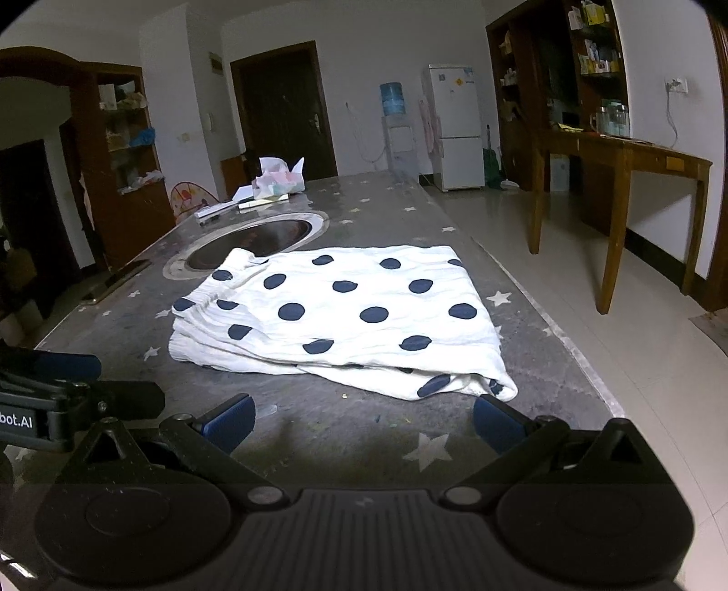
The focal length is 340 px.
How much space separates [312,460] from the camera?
0.171 m

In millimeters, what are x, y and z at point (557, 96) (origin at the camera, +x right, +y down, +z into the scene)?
(2281, -2563, 2857)

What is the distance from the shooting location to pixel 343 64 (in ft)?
10.140

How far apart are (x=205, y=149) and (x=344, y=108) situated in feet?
5.382

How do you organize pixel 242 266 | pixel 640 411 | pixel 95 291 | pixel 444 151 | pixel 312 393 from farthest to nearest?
pixel 444 151 > pixel 640 411 > pixel 95 291 > pixel 242 266 > pixel 312 393

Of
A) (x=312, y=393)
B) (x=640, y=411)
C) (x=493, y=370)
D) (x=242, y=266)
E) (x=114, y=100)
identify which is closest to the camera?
(x=493, y=370)

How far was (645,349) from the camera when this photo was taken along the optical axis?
1.039 metres

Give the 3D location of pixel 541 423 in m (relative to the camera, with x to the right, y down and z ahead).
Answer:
(0.055, 0.033, 0.090)

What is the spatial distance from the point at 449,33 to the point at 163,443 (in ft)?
14.455

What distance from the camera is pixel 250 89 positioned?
129.29 inches

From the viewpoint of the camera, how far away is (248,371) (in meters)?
0.237

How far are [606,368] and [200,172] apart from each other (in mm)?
3508

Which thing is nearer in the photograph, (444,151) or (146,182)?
(146,182)

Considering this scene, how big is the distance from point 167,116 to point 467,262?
3.547m

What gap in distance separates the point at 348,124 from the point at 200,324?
3913 millimetres

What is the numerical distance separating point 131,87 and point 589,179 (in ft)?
13.729

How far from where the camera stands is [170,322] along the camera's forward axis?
1.116 ft

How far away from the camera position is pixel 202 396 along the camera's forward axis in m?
0.226

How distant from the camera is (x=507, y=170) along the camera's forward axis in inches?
139.38

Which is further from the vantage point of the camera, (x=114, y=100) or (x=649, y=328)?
(x=114, y=100)

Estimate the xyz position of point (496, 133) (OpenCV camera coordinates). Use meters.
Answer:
(1.599, -2.170, 3.406)

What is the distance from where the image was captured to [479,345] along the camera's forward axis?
0.186 meters

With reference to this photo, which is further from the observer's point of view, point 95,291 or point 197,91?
point 197,91
